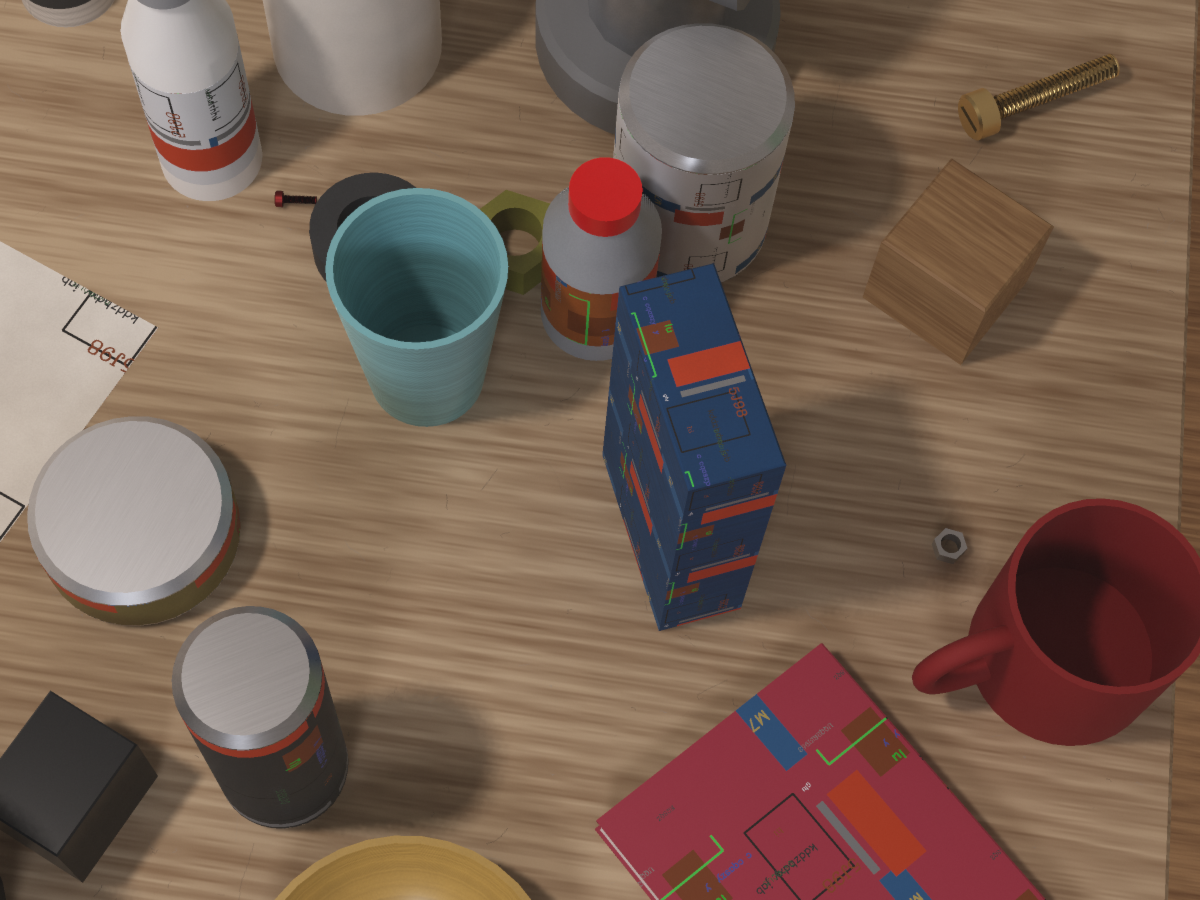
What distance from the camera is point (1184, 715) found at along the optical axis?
1550 millimetres

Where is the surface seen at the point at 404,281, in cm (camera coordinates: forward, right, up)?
(88.9, -8.5, 7.3)

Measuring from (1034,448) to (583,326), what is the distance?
0.689ft

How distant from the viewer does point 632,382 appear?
781 mm

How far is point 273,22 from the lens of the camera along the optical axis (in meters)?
0.929

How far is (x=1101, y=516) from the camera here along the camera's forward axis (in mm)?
831

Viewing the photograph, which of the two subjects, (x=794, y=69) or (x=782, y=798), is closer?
(x=782, y=798)

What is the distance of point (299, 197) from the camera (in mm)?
944

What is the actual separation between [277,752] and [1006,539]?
0.346 meters

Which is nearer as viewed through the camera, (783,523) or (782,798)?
(782,798)

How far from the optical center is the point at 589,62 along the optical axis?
944mm

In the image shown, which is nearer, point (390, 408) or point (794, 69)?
point (390, 408)

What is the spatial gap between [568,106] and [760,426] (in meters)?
0.290

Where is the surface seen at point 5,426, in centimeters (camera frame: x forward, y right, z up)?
(89.9, -26.2, 1.0)

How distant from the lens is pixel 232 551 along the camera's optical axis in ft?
2.845

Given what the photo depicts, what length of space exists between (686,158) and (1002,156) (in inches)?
8.15

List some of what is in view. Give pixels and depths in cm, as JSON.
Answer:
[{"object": "cup", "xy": [419, 295], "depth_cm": 90.1}, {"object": "bolt", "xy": [293, 199], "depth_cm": 94.4}]

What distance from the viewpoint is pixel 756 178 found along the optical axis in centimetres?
85.7
